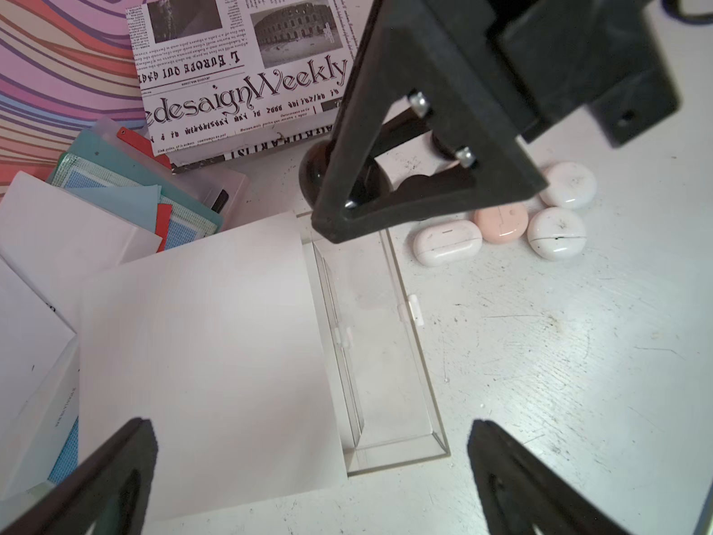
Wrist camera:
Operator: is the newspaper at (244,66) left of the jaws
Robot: yes
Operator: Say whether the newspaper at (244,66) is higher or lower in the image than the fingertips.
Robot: higher
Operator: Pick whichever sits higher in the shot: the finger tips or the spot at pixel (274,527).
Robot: the finger tips
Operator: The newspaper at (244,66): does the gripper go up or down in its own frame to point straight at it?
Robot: up
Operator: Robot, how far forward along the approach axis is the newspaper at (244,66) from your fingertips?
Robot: approx. 13.4 inches
